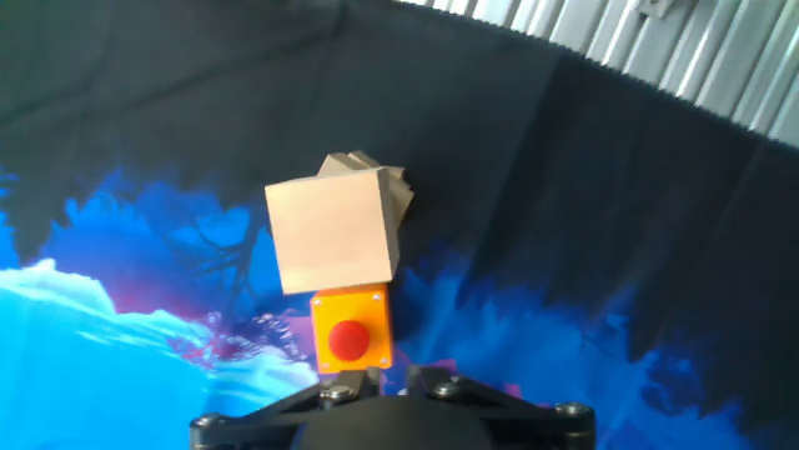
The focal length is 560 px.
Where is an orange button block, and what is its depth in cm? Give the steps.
Location: (353, 339)
Edges: (315, 333), (389, 325)
Apparent size = sqrt((389 - 315)**2 + (333 - 325)**2) = 74 px
True size ~ 7.4 cm
Distance from the camera = focal length * true size / apparent size = 560 * 7.4 / 74 = 56.0 cm
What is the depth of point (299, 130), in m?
0.586
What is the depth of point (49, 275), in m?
0.629
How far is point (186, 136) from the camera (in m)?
0.594
